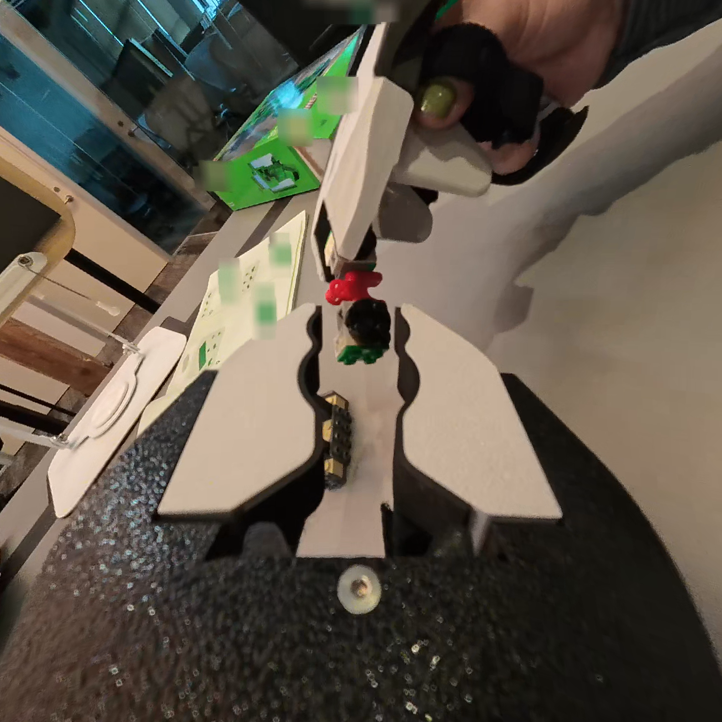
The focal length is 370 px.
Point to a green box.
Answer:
[278,161]

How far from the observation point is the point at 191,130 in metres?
2.881

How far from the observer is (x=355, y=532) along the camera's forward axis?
191 mm

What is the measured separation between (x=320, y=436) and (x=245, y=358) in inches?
1.37

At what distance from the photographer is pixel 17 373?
2.960 m

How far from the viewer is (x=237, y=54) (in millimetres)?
3035

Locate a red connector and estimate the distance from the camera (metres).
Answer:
(351, 287), 0.135 metres

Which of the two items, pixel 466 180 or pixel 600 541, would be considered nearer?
pixel 600 541

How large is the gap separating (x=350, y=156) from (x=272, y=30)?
4.290 ft

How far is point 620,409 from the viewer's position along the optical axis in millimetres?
150

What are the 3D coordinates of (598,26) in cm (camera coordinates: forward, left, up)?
(14.8, -10.2, 14.4)

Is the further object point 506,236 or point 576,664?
point 506,236

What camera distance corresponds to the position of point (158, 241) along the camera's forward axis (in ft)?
12.057

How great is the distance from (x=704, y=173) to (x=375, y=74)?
0.175 meters

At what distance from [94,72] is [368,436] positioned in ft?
17.683

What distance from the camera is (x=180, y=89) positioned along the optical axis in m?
2.940

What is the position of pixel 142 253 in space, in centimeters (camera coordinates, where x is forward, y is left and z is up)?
(337.8, 207.1, 103.3)

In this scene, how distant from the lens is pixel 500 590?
53 mm
